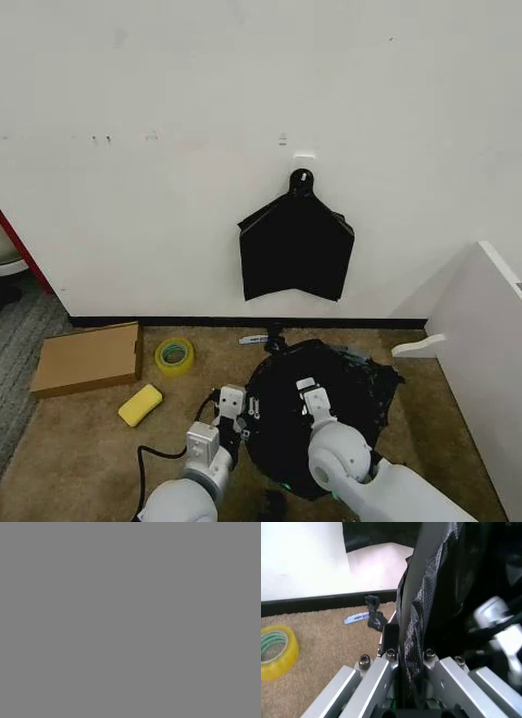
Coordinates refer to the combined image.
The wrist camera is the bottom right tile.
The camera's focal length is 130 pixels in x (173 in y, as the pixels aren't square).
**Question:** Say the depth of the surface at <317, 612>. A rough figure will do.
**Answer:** The camera is 52 cm from the surface at <317, 612>.

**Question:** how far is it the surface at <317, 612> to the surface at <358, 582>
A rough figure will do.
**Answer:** 19 cm

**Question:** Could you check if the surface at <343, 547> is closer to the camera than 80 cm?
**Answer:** yep

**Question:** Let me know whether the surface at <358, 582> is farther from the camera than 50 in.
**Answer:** nope

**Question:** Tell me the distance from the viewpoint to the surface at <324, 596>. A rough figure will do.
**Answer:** The surface at <324, 596> sits about 50 cm away.

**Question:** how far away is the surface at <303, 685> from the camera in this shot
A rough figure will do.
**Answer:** Around 38 cm.

